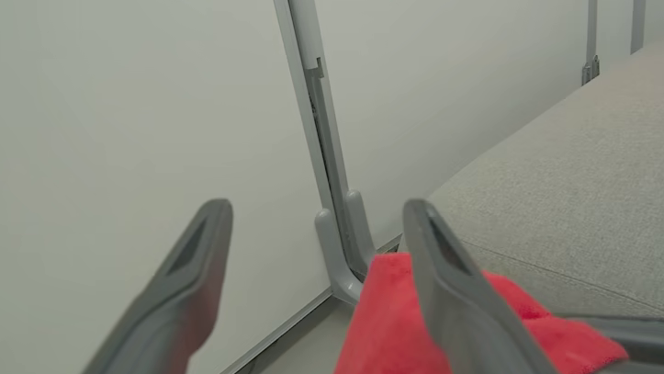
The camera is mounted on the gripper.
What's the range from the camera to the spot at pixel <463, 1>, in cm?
95.4 cm
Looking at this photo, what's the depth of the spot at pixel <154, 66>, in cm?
57.3 cm
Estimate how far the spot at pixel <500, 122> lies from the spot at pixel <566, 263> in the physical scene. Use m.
0.813 m
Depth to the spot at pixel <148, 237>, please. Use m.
0.612 m
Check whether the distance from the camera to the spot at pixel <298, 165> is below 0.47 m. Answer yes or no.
No
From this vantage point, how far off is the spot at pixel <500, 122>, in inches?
45.8 in
